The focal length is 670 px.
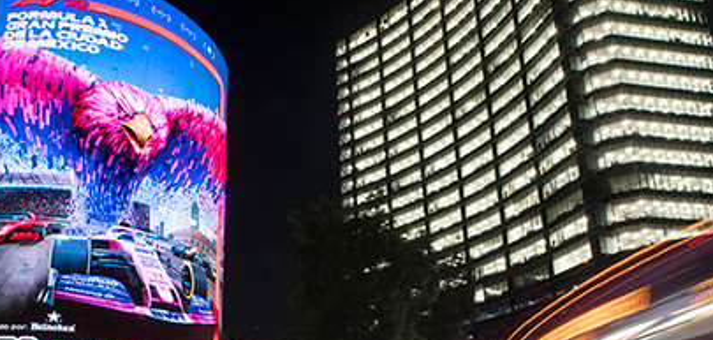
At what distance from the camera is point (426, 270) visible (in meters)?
36.1

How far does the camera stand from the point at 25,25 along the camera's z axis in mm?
22671

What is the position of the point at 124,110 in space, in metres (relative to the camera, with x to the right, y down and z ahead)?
(-8.02, -2.03, 23.09)

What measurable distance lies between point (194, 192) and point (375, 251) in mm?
13307

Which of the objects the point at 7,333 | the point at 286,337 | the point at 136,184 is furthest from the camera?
the point at 286,337

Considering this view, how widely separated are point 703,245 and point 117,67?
70.4ft

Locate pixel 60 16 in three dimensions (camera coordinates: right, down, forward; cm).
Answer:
(-1024, -525, 2332)

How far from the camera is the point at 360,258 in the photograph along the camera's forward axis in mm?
35403

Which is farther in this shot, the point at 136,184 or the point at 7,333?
the point at 136,184

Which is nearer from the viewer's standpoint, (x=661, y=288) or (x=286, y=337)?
(x=661, y=288)

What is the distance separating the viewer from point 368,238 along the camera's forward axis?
36.0 metres

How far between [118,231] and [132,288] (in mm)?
1919

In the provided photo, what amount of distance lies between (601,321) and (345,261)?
2845 centimetres

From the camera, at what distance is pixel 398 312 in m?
32.9

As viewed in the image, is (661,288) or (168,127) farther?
(168,127)

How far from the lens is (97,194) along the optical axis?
21.7m

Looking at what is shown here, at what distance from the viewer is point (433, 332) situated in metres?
37.7

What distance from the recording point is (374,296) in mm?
33974

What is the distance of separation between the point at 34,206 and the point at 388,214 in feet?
70.5

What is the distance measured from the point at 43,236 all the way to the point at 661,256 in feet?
61.7

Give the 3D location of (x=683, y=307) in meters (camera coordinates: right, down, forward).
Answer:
(2.58, 1.09, 5.37)

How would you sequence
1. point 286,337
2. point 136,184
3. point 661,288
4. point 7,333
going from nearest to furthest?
1. point 661,288
2. point 7,333
3. point 136,184
4. point 286,337

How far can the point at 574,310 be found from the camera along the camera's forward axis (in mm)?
8133
